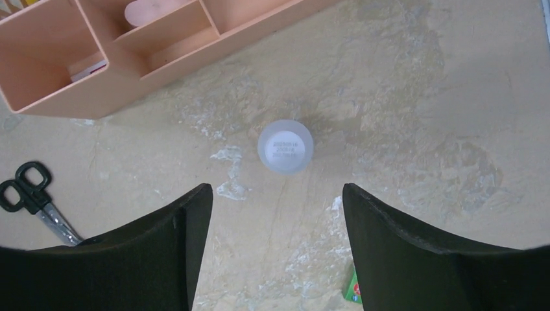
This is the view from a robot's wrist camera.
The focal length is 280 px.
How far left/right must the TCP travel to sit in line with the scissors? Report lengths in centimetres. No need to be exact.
left 26
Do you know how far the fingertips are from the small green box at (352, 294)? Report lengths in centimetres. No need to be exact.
22
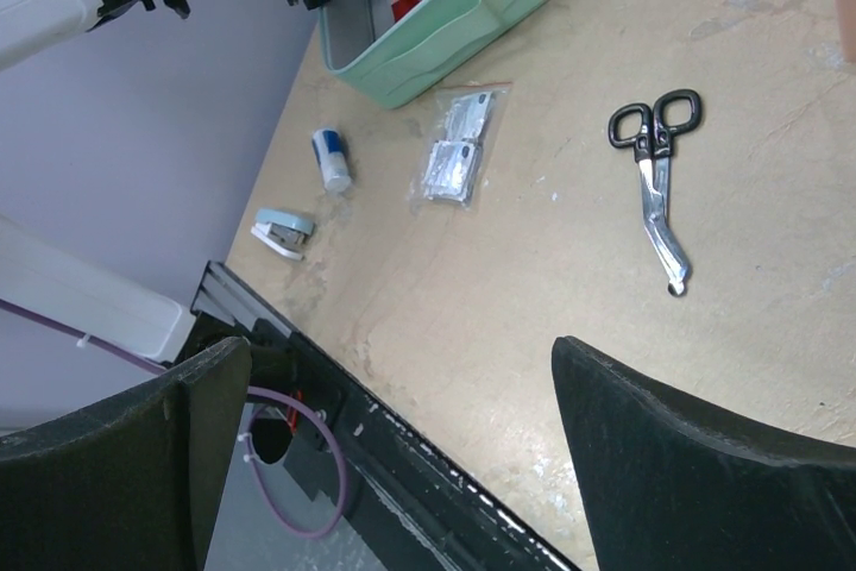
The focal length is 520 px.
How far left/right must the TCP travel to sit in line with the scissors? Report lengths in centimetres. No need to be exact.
right 18
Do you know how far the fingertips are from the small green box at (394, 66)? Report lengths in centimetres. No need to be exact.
41
